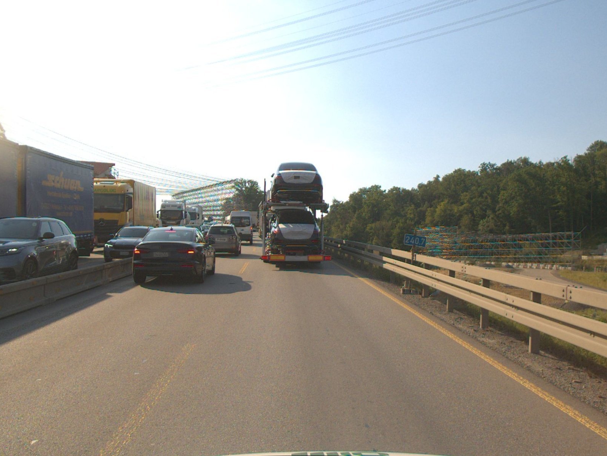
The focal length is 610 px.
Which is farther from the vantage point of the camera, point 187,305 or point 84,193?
point 84,193

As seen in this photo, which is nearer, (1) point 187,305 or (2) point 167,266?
(1) point 187,305

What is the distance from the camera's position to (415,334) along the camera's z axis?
9.06 m

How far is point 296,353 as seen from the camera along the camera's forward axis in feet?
24.6

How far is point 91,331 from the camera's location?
8.94m

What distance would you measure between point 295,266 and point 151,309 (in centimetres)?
1149

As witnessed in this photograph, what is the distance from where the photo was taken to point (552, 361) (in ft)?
24.5

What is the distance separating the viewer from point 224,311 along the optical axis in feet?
36.7

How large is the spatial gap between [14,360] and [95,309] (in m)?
4.44

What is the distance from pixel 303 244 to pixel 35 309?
13.1m

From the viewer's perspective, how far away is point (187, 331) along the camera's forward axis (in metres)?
9.03

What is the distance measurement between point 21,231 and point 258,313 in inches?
319

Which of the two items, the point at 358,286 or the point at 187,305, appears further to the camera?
the point at 358,286

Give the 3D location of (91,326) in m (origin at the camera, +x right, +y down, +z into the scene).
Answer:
(-3.25, 1.44, 9.42)

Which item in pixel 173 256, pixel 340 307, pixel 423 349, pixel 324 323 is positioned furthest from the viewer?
pixel 173 256

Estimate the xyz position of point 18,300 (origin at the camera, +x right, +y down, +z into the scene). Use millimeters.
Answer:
(-4944, 1198, 10668)

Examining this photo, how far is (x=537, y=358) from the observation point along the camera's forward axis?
7.59 metres

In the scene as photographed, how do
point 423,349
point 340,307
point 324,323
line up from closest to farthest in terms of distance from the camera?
1. point 423,349
2. point 324,323
3. point 340,307

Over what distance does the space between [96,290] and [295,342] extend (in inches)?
313

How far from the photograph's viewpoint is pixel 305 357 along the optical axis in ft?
24.1

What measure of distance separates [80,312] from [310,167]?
39.8ft

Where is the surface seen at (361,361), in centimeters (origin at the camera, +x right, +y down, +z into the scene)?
(68, 148, 713)

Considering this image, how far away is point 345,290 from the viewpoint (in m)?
14.9
